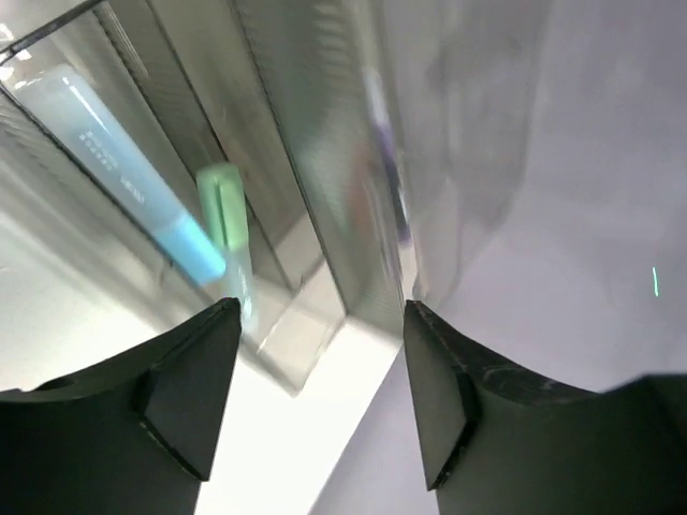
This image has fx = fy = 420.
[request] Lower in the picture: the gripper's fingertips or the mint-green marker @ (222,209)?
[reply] The gripper's fingertips are lower in the picture.
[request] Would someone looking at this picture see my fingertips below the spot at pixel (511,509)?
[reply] Nope.
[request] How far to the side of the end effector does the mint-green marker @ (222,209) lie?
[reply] Probably 5.5 cm to the left.
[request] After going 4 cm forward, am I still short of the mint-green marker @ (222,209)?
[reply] Yep.
